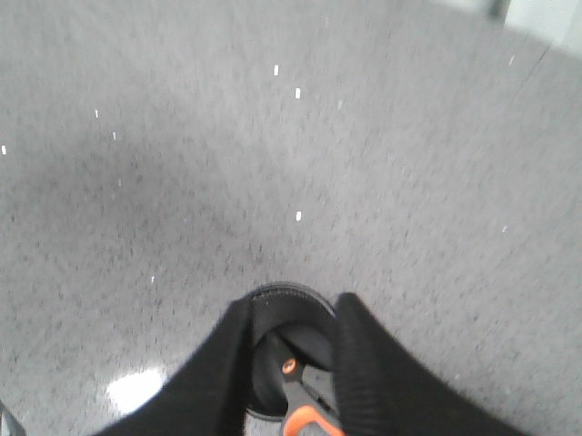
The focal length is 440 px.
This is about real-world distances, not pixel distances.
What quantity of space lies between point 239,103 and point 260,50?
0.285 ft

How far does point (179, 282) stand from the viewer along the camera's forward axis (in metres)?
0.427

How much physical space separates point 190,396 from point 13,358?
42.9 cm

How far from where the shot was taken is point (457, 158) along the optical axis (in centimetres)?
45.9

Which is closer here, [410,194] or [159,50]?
[410,194]

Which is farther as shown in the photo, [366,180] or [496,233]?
[366,180]

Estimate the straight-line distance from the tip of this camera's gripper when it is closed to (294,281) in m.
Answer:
0.301

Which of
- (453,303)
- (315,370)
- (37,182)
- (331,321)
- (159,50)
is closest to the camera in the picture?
(315,370)

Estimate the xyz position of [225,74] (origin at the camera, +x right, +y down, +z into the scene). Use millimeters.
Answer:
(-86, -166, 555)

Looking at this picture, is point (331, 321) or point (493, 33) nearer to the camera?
point (331, 321)

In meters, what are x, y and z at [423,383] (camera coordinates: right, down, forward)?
(0.021, 0.028, 0.073)

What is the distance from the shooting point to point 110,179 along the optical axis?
495 millimetres

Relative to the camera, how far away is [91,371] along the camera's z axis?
1.303 feet

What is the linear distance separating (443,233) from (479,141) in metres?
0.116

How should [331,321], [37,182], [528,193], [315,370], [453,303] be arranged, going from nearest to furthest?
1. [315,370]
2. [331,321]
3. [453,303]
4. [528,193]
5. [37,182]

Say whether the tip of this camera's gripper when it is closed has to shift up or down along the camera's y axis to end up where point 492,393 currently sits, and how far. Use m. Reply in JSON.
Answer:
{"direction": "down", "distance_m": 0.114}

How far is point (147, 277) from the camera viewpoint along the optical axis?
1.423 feet

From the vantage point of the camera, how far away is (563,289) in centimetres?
38.6

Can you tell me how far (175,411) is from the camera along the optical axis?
0.067 metres

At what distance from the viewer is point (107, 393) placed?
1.269 feet

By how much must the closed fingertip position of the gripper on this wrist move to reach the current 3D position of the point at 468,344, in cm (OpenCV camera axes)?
(14.4, 8.1, 25.6)

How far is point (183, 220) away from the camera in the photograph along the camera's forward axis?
46.0cm

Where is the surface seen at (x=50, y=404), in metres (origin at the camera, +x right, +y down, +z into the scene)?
(-0.210, 0.169, 0.387)

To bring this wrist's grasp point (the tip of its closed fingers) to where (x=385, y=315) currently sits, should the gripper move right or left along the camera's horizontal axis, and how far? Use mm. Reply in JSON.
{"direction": "right", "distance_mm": 79}

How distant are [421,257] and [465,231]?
0.050m

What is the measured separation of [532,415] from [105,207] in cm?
43.7

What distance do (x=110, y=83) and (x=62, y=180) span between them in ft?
0.488
